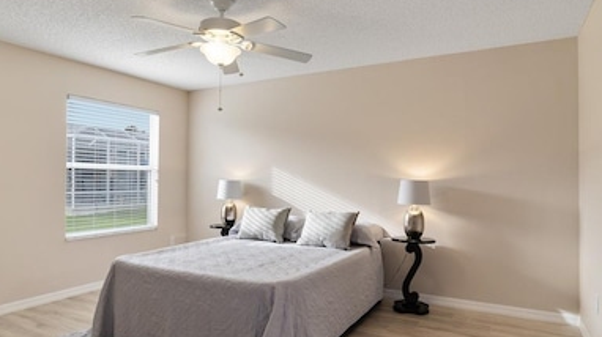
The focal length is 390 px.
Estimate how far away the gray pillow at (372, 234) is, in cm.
385.7
